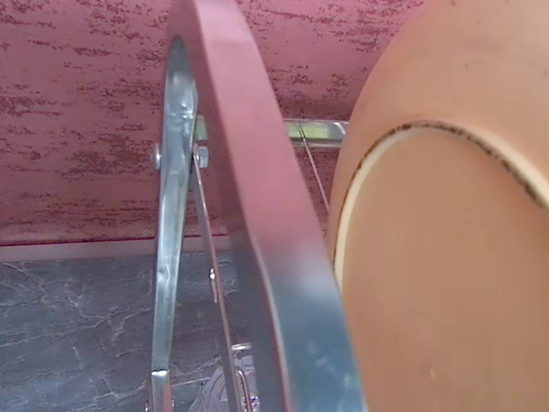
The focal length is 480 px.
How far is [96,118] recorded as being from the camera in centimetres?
45.1

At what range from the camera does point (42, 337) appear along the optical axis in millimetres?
474

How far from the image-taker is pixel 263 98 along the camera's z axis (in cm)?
8.3

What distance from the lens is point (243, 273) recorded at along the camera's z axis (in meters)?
0.07

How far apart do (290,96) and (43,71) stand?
0.21 m

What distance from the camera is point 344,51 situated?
45.5 centimetres

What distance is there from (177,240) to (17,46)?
0.26 metres

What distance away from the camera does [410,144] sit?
107 millimetres

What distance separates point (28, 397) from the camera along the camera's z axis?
1.436ft

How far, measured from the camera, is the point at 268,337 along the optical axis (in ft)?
0.20

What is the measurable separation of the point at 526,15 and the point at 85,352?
0.48 m

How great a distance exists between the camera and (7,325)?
0.47 meters

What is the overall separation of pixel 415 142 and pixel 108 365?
0.44 metres

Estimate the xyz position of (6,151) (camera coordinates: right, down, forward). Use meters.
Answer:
(-0.240, -0.045, 0.457)

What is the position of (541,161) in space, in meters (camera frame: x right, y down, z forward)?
(0.044, -0.007, 0.075)

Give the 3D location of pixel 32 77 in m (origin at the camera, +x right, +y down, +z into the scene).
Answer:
(-0.193, -0.096, 0.408)

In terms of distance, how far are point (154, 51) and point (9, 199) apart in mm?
215
